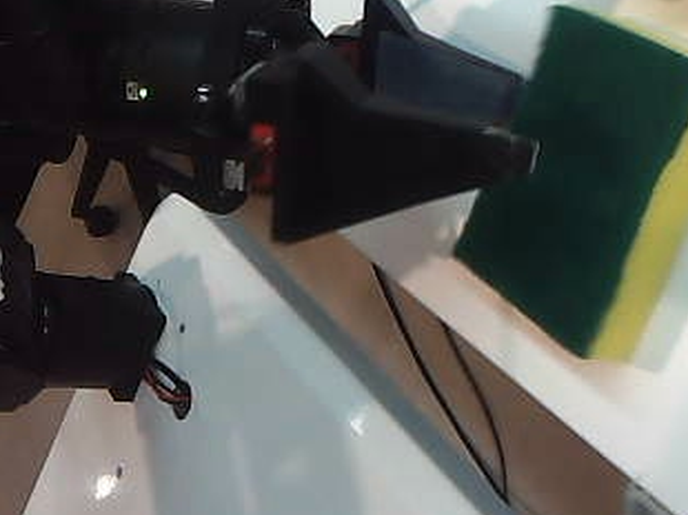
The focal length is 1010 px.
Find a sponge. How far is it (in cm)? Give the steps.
Position in the image: (635, 120)
Endpoints: (539, 326), (657, 43)
Size in the image = √((657 - 539)² + (326 - 43)²) = 307 px
True size ≈ 10.0 cm
Distance = focal length · true size / size in the image = 1010 · 10.0 / 307 = 32.9 cm
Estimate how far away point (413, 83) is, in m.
0.385
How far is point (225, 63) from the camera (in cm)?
31.1
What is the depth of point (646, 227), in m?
0.316
